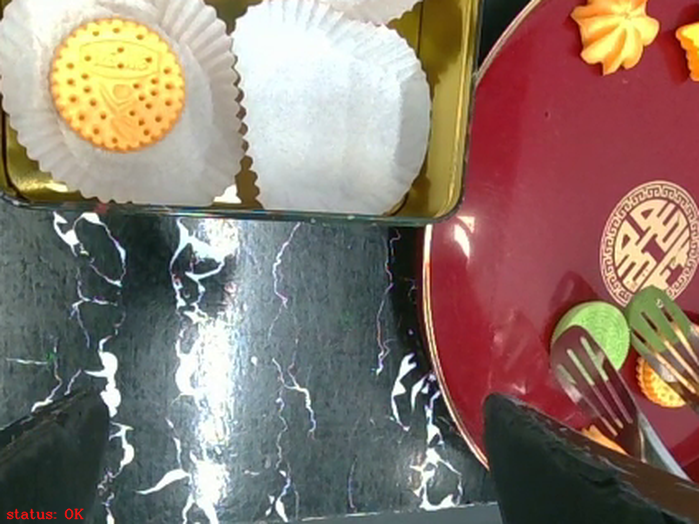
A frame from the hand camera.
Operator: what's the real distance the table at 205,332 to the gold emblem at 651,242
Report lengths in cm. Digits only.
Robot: 24.4
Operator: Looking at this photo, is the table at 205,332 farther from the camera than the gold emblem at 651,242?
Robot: No.
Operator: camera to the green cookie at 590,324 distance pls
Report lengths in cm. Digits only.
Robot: 34.2
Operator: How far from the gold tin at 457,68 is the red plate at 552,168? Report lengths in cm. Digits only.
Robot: 9.2
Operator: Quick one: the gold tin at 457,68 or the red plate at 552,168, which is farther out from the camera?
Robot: red plate
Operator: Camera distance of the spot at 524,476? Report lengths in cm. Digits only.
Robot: 12.3
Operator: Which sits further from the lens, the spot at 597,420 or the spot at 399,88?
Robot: spot at 597,420
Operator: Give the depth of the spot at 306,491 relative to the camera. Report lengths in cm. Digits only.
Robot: 30.6
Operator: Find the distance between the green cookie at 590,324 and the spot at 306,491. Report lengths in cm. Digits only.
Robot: 17.0
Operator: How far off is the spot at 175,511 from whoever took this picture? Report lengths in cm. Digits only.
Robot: 28.2
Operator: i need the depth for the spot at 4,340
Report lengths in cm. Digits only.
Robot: 24.9
